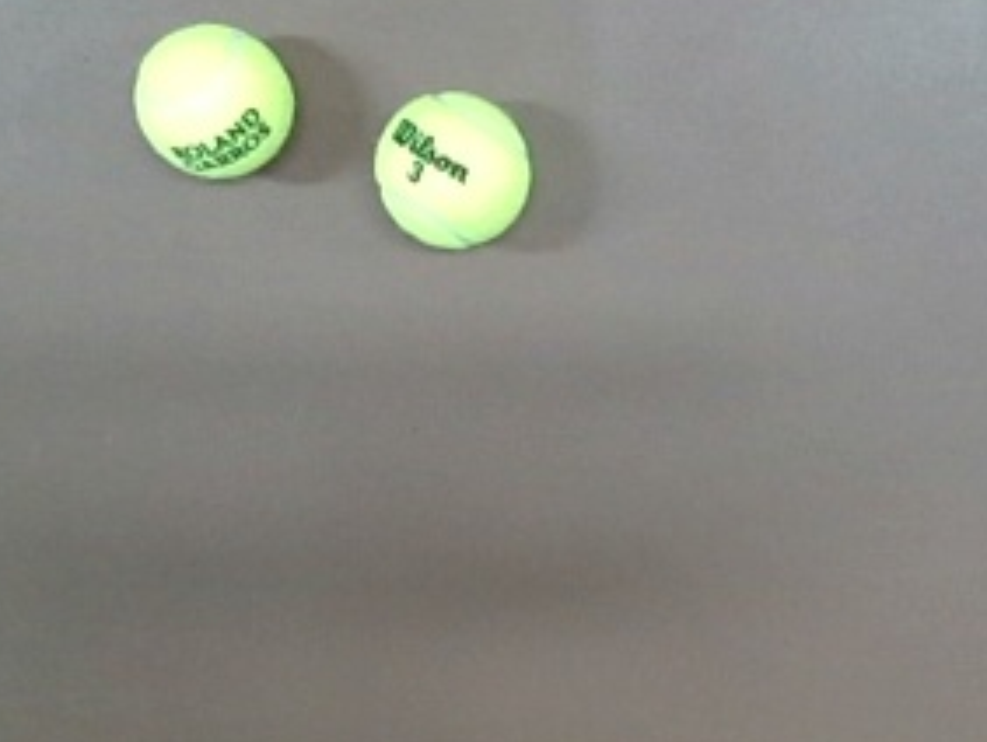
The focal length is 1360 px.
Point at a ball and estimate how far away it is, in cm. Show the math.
Pixel: (218, 103)
Edges: (161, 154), (267, 47)
Size in pixels = √((267 - 161)² + (154 - 47)²) = 151 px
Physical size ≈ 6.7 cm
Depth = focal length · physical size / size in pixels = 1360 · 6.7 / 151 = 60.3 cm
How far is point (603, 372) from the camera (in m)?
0.662
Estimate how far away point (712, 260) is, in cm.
64.5
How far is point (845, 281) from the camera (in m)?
0.642
